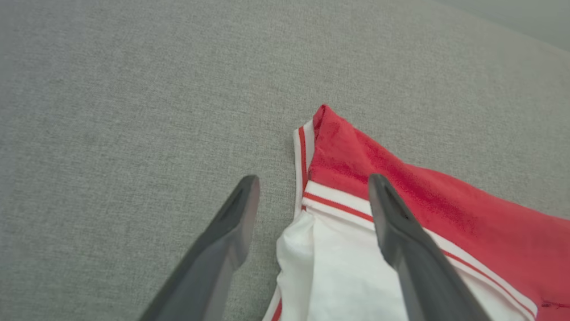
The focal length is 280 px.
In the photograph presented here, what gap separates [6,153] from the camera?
0.165 m

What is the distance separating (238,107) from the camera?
0.207 m

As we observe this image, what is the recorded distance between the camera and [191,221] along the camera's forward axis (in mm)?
166

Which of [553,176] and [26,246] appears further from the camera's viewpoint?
[553,176]

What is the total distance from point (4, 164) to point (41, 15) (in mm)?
135

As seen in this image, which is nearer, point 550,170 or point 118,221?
point 118,221

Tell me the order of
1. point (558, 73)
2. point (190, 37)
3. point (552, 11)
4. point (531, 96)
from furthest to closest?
1. point (552, 11)
2. point (558, 73)
3. point (531, 96)
4. point (190, 37)

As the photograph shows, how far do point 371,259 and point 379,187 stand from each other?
83 millimetres

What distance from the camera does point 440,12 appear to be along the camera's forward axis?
0.345m

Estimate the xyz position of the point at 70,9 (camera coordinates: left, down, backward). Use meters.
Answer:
(0.174, -0.122, -0.229)

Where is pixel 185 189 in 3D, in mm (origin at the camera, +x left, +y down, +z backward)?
(60, 18, -173)

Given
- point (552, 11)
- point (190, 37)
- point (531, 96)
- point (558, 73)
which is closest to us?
point (190, 37)

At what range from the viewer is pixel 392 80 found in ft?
0.824

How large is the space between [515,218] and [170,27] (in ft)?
1.017

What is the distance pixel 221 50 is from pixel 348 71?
110mm

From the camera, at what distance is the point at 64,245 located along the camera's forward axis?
15.0cm

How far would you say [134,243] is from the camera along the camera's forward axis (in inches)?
6.14

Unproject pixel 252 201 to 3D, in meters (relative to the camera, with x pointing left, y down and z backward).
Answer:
(0.011, 0.014, -0.092)

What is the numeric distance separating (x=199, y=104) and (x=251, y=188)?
0.129 meters

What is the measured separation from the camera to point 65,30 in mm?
217

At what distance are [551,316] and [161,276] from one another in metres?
0.261

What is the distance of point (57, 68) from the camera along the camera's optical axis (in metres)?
0.198

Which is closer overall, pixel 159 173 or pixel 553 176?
pixel 159 173
